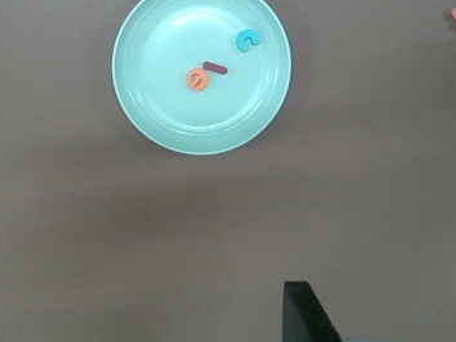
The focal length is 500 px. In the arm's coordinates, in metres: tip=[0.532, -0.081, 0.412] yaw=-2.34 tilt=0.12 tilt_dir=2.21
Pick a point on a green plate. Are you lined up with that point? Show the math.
Green plate: at (166, 87)
Going straight down, the gripper lands at: (168, 86)
Offset right in the image ≈ -0.001 m
Offset up in the image ≈ -0.001 m
Image right, in the arm's axes = (cos(yaw), sin(yaw)) = (cos(-2.34), sin(-2.34)) = (-0.696, -0.718)
Image up, in the arm's axes = (-sin(yaw), cos(yaw)) = (0.718, -0.696)
Move = offset right · image right + offset up · image up = -0.001 · (-0.696, -0.718) + (-0.001) · (0.718, -0.696) = (0.000, 0.001) m
Target = tip + move = (0.532, -0.081) + (0.000, 0.001) = (0.532, -0.080) m
Length of the move = √(0.000² + 0.001²) = 0.001 m
Lined up (within 0.02 m)? 0.001 < 0.02, so yes
